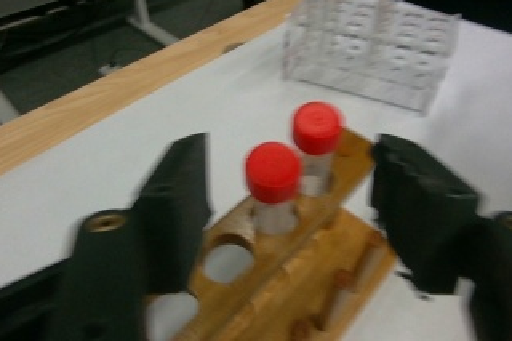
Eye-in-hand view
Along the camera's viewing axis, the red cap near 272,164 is 122 mm out.
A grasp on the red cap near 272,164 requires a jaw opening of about 18 mm.
